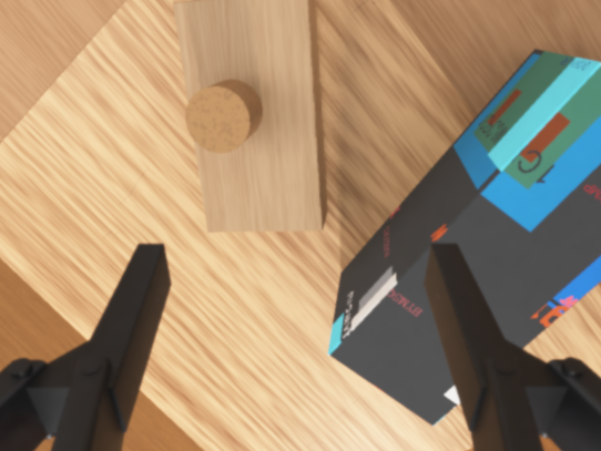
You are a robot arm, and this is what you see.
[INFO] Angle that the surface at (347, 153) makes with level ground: 0°
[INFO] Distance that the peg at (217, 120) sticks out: 1.3 inches
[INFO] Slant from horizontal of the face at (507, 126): 90°
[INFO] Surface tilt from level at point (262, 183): 0°
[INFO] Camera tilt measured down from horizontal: 67°
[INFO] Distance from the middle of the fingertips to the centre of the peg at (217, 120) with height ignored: 2.5 inches
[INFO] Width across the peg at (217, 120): 1.3 inches
